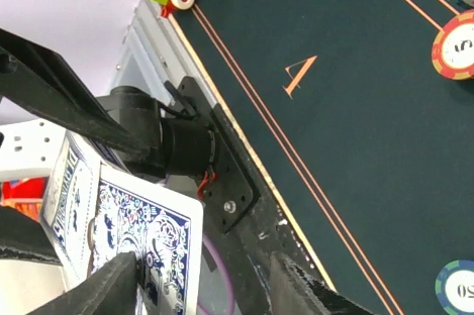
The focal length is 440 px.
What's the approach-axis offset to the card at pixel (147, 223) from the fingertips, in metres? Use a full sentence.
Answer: Measured along the approach axis, the fingertips are short of the card at pixel (147, 223) by 0.011 m.
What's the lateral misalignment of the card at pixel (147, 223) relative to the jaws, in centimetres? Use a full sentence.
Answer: The lateral offset of the card at pixel (147, 223) from the gripper fingertips is 1.7 cm to the left.
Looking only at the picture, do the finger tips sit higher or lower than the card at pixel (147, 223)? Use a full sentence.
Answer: In the picture, the finger tips appear lower than the card at pixel (147, 223).
